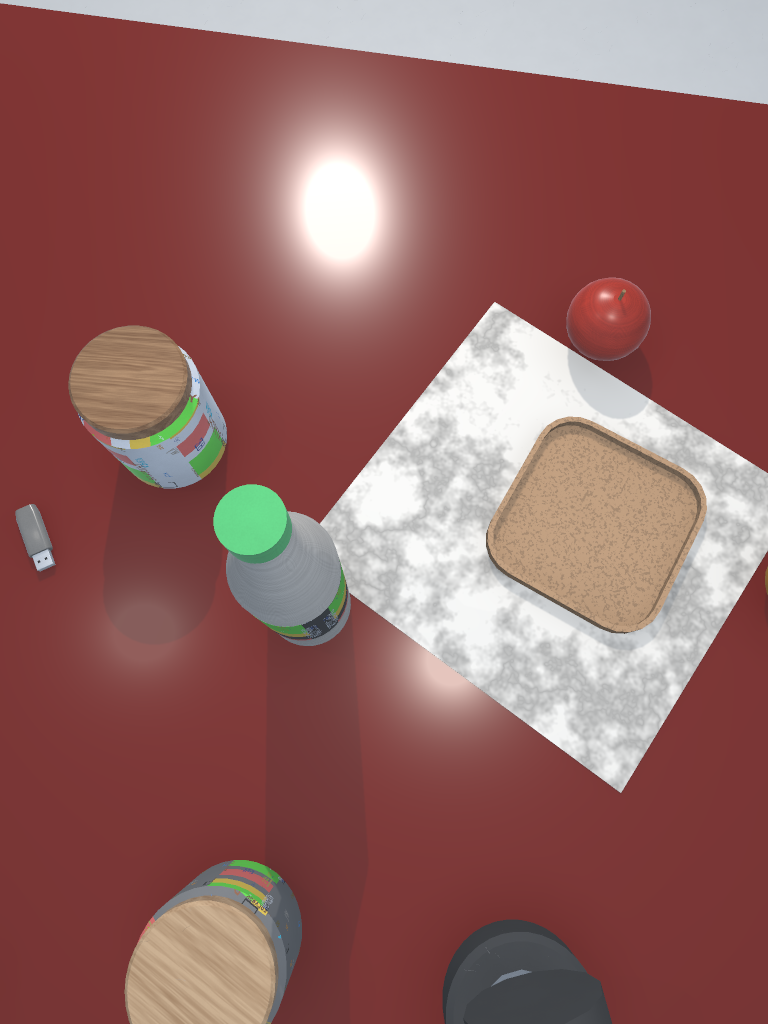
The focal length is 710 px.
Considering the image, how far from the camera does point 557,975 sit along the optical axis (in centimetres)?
37.1

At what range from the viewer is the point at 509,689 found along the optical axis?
497mm

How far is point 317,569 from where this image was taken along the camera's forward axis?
0.358 metres

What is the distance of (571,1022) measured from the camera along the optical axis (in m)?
0.320

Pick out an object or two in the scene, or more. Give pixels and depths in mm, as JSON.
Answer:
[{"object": "tray", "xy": [597, 525], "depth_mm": 526}, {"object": "bottle", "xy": [282, 566], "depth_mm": 323}]

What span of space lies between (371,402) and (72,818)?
360mm

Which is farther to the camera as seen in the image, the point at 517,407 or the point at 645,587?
the point at 517,407

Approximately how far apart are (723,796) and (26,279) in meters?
0.657

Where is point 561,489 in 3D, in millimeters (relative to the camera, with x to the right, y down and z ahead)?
(133, -17, 534)

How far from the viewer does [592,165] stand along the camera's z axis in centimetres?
61.8

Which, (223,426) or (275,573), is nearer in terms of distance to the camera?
(275,573)

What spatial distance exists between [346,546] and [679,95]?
1.660 feet

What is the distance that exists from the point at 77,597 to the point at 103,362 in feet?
0.578

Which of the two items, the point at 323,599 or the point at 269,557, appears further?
the point at 323,599

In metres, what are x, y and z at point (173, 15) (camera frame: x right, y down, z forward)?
(-0.506, -1.194, 1.718)

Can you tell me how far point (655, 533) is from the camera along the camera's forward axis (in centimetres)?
52.4

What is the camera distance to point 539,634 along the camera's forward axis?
507mm

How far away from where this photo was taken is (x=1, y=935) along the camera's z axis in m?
0.457
